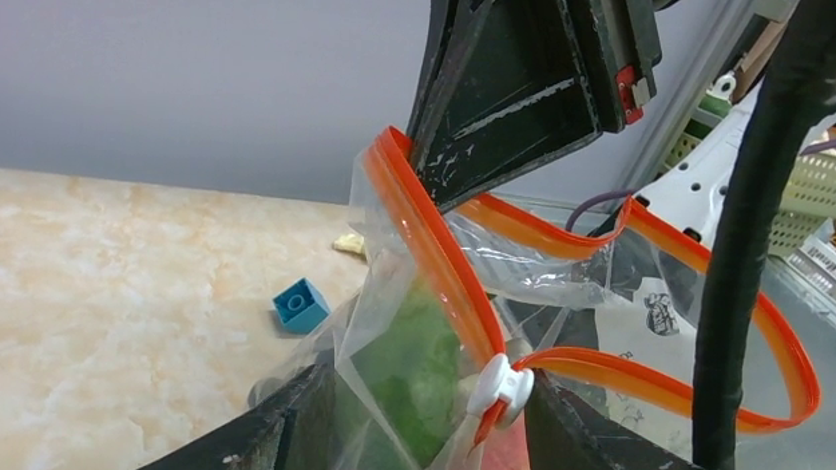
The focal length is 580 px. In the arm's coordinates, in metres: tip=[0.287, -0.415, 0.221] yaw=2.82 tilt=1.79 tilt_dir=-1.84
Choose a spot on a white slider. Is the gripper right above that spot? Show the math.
White slider: pixel (503, 382)
Where the gripper would land: (413, 413)
Offset right in the image ≈ 0.016 m
Offset up in the image ≈ -0.010 m (measured parallel to the ground, though from here the point appears above the landing spot)
Image right, in the arm's axes = (cos(yaw), sin(yaw)) = (cos(2.82), sin(2.82)) = (-0.949, 0.316)
Image up, in the arm's axes = (-sin(yaw), cos(yaw)) = (-0.316, -0.949)
Move = offset right * image right + offset up * image up = 0.016 * (-0.949, 0.316) + (-0.010) * (-0.316, -0.949) = (-0.012, 0.015) m
Goal = tip + move = (0.287, -0.415) + (-0.012, 0.015) = (0.275, -0.400) m
Length of the move = sqrt((-0.012)^2 + 0.015^2) = 0.019 m
Lined up (within 0.02 m)? 0.019 < 0.02, so yes
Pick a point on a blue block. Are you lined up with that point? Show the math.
Blue block: pixel (302, 307)
Where the gripper would land: (413, 413)
Offset right in the image ≈ -0.051 m
Offset up in the image ≈ 0.250 m
Image right, in the arm's axes = (cos(yaw), sin(yaw)) = (cos(2.82), sin(2.82)) = (-0.949, 0.316)
Image up, in the arm's axes = (-sin(yaw), cos(yaw)) = (-0.316, -0.949)
Move = offset right * image right + offset up * image up = -0.051 * (-0.949, 0.316) + 0.250 * (-0.316, -0.949) = (-0.031, -0.253) m
Goal = tip + move = (0.287, -0.415) + (-0.031, -0.253) = (0.256, -0.668) m
Length of the move = sqrt((-0.031)^2 + (-0.253)^2) = 0.255 m
Lined up (within 0.02 m)? 0.255 >= 0.02, so no
